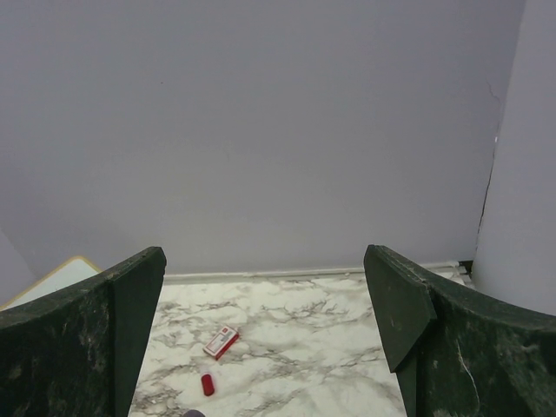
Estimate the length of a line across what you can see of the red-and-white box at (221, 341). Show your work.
Actual span ≈ 7.0 cm
Edges: (208, 355), (233, 330)
Apparent span = sqrt((233 - 208)^2 + (355 - 330)^2) = 35 px
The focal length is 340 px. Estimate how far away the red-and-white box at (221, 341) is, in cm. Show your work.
Depth = focal length * actual span / apparent span = 340 * 7.0 / 35 = 68.0 cm
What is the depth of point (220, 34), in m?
0.590
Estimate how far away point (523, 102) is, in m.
0.568
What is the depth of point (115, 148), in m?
0.734
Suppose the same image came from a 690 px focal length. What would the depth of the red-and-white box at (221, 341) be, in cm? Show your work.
Depth = focal length * actual span / apparent span = 690 * 7.0 / 35 = 138.0 cm
